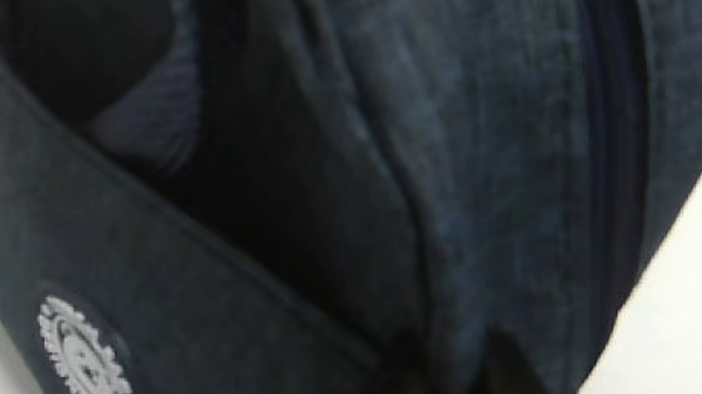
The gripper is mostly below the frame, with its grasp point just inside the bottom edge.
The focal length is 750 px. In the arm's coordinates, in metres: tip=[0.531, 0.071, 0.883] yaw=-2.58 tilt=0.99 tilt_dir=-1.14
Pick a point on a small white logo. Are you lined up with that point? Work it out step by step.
Small white logo: pixel (92, 376)
Where the gripper would land if lowered vertically: (452, 390)
Gap right in the picture ~ -0.067 m
Gap up in the picture ~ 0.016 m
Picture right, in the arm's axes = (cos(yaw), sin(yaw)) = (cos(-2.58), sin(-2.58)) = (-0.846, -0.533)
Picture up, in the arm's axes = (-sin(yaw), cos(yaw)) = (0.533, -0.846)
Move = gap right * picture right + gap up * picture up = -0.067 * (-0.846, -0.533) + 0.016 * (0.533, -0.846) = (0.065, 0.022) m
Target = tip + move = (0.531, 0.071) + (0.065, 0.022) = (0.596, 0.093) m
Distance to move = sqrt(0.065**2 + 0.022**2) = 0.069 m
Lined up (within 0.02 m)? 0.069 >= 0.02, so no
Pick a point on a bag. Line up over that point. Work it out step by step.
Bag: pixel (331, 327)
Where the gripper would land if lowered vertically: (452, 390)
Gap right in the picture ~ -0.020 m
Gap up in the picture ~ 0.003 m
Picture right, in the arm's axes = (cos(yaw), sin(yaw)) = (cos(-2.58), sin(-2.58)) = (-0.846, -0.533)
Picture up, in the arm's axes = (-sin(yaw), cos(yaw)) = (0.533, -0.846)
Move = gap right * picture right + gap up * picture up = -0.020 * (-0.846, -0.533) + 0.003 * (0.533, -0.846) = (0.019, 0.008) m
Target = tip + move = (0.531, 0.071) + (0.019, 0.008) = (0.550, 0.079) m
Distance to move = sqrt(0.019**2 + 0.008**2) = 0.021 m
Already lined up (within 0.02 m)? 0.021 >= 0.02, so no
